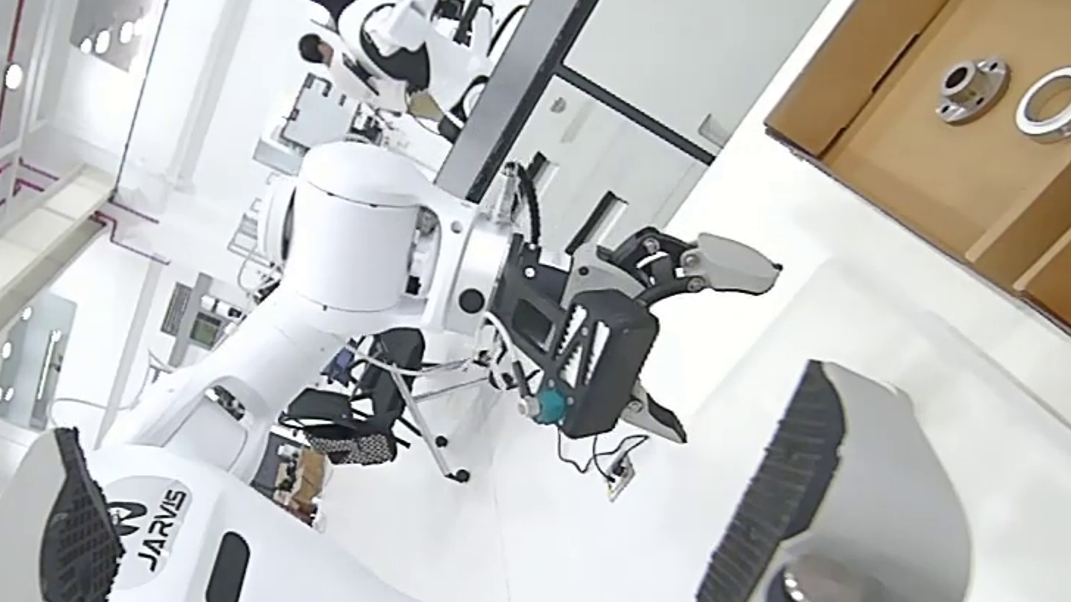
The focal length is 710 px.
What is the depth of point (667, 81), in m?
1.005
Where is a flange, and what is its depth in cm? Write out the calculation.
Pixel: (968, 87)
Edge pixels: (941, 117), (1000, 59)
Apparent size = sqrt((1000 - 941)^2 + (117 - 59)^2) = 83 px
Physical size: about 5.7 cm
Distance from the camera = focal length * physical size / apparent size = 710 * 5.7 / 83 = 48.8 cm
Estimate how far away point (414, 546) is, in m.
3.687
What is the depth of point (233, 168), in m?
5.387
